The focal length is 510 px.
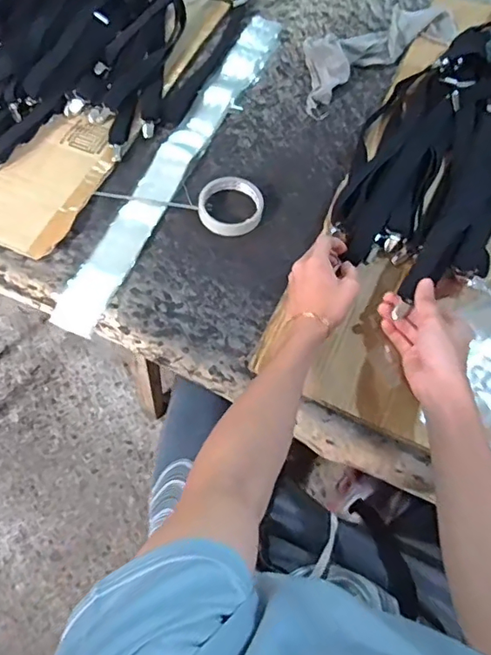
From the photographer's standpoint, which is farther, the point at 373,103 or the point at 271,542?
the point at 373,103

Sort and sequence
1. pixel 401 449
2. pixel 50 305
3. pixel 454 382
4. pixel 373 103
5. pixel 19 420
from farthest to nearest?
pixel 19 420 → pixel 373 103 → pixel 50 305 → pixel 401 449 → pixel 454 382

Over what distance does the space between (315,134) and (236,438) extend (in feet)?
1.833

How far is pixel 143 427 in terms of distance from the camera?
4.541ft

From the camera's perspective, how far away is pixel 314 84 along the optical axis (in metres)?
0.844

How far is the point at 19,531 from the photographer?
4.129 ft

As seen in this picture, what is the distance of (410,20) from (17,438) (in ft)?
4.271

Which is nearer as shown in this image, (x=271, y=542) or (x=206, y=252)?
(x=271, y=542)

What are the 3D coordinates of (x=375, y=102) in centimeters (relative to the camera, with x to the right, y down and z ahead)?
(20.4, -36.0, 83.8)

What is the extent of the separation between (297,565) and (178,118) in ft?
2.140

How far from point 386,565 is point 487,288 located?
356mm

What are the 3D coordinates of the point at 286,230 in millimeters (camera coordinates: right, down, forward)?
(54, -135, 716)

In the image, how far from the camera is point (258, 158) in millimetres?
772

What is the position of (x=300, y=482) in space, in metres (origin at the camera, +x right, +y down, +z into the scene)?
(0.136, 0.400, 1.345)

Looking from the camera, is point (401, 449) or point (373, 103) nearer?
point (401, 449)

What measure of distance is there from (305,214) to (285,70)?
0.307 meters

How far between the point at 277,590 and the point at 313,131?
651mm

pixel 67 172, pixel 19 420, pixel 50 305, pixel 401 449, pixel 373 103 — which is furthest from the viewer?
pixel 19 420

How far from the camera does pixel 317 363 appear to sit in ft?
2.012

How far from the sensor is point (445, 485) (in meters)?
0.506

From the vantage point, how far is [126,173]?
743 millimetres

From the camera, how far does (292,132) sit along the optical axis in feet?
2.626

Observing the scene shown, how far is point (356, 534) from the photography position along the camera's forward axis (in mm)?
654
